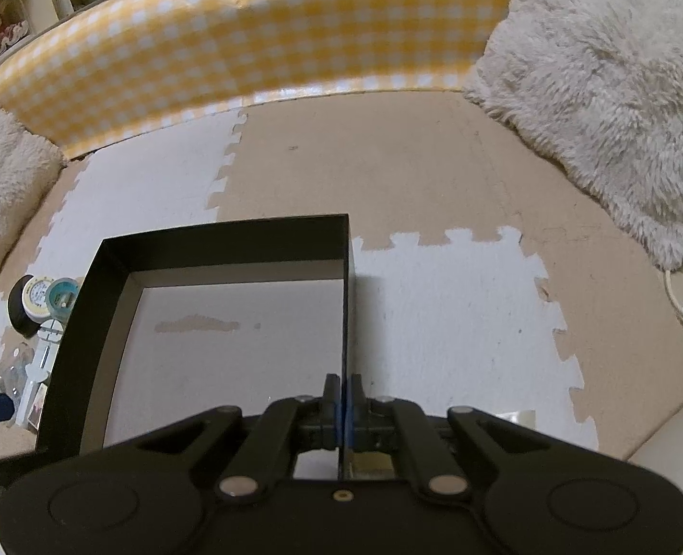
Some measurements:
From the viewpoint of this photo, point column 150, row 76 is 400 mm away.
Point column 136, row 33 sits 327 mm from the camera.
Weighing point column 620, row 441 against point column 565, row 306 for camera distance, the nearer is point column 620, row 441.
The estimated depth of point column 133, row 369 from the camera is 246 mm.
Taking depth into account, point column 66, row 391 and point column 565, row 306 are 383 mm apart.
